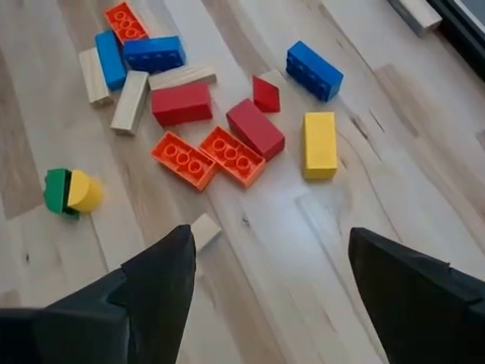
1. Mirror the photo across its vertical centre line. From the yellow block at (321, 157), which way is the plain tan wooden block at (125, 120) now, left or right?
Right
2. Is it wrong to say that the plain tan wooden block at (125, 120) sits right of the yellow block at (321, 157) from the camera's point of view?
Yes
